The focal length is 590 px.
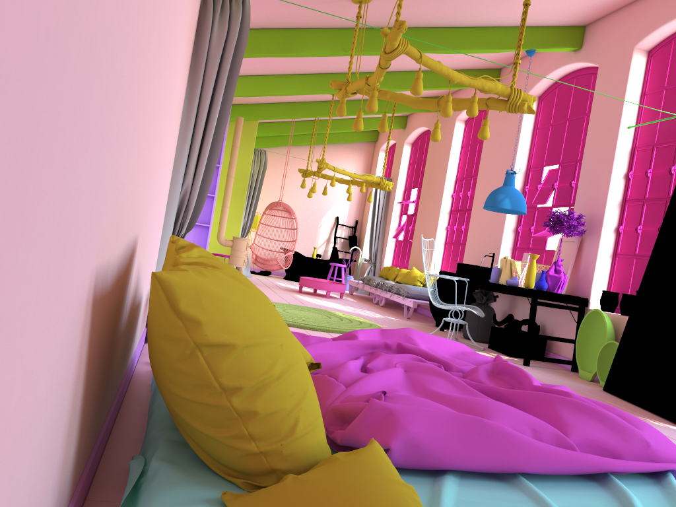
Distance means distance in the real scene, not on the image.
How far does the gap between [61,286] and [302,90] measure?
7.91 m

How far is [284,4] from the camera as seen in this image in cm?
564

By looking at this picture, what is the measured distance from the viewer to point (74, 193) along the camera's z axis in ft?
3.10

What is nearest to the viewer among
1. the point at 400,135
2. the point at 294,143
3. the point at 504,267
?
the point at 504,267

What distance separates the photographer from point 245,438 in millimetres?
1501

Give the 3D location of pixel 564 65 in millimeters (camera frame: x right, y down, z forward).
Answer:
(2921, -2523, 7564)

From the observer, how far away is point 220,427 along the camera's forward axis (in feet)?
4.92

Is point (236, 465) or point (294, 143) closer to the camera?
point (236, 465)

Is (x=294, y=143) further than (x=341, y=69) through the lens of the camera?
Yes

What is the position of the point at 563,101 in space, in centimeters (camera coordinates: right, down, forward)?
(302, -212, 783)

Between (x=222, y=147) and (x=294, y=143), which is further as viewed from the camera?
(x=294, y=143)

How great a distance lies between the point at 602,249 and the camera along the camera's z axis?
6.40 metres

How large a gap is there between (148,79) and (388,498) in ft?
4.40

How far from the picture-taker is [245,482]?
1.54 metres

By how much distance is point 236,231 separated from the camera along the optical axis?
37.0ft

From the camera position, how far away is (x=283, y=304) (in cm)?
774

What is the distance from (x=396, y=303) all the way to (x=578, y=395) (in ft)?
30.8

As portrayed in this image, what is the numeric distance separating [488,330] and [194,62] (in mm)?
5018

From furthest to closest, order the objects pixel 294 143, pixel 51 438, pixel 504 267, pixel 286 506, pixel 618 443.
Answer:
1. pixel 294 143
2. pixel 504 267
3. pixel 618 443
4. pixel 286 506
5. pixel 51 438

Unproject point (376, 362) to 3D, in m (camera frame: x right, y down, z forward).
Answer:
(0.18, 0.47, 2.70)

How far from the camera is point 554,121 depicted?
26.1 feet

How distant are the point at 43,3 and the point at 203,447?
1240mm

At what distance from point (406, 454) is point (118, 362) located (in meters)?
1.24
